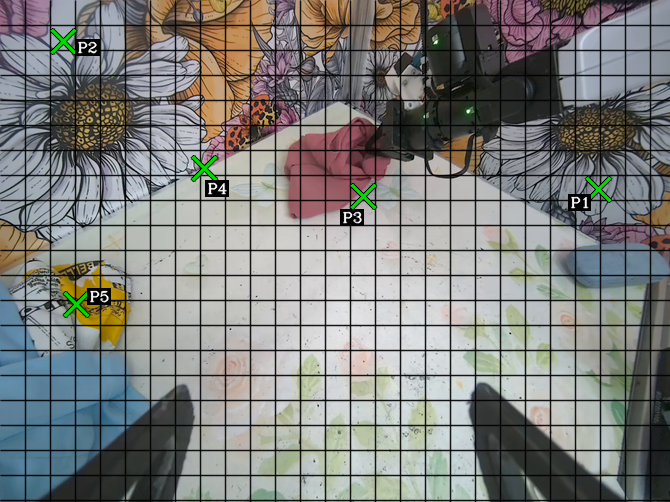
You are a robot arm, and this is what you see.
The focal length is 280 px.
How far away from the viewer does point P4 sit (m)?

0.549 metres

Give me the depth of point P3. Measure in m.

0.528 metres

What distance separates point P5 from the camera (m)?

0.305 metres

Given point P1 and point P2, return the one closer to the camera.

point P2

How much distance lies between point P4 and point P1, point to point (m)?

0.755 metres

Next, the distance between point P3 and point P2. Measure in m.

0.446 metres

